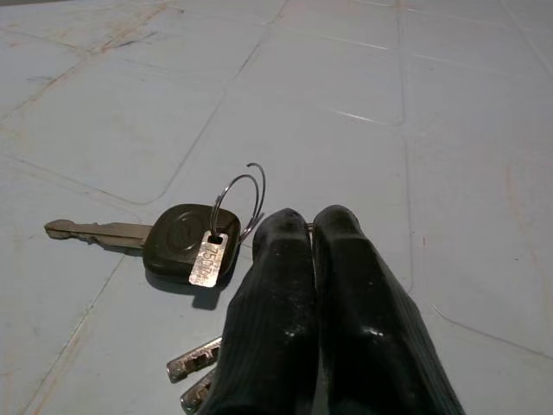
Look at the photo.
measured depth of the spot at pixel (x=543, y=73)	25.6 centimetres
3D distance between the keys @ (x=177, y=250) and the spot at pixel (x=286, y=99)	12.5 centimetres
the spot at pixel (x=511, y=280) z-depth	12.8 centimetres
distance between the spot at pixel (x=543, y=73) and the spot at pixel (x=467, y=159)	14.6 centimetres
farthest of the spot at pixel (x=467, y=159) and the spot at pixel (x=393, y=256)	The spot at pixel (x=467, y=159)
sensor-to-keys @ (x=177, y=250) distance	11.5 centimetres
